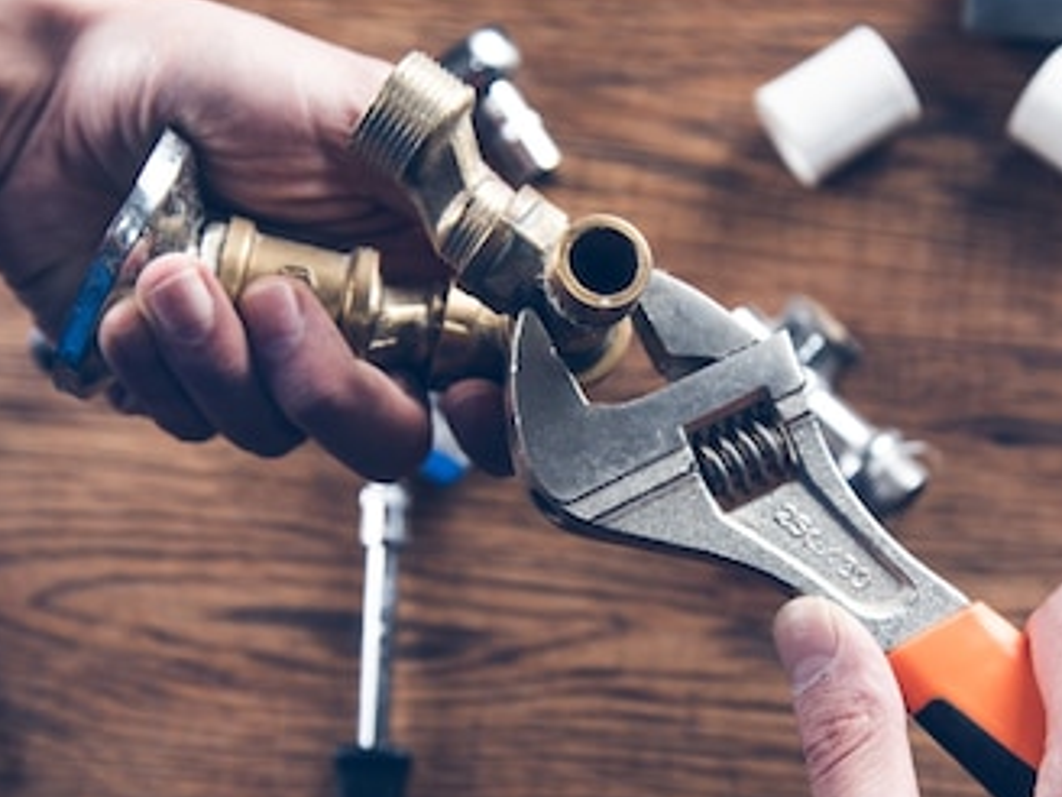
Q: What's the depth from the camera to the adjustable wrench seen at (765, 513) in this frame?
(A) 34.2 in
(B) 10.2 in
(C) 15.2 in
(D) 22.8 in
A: (D)
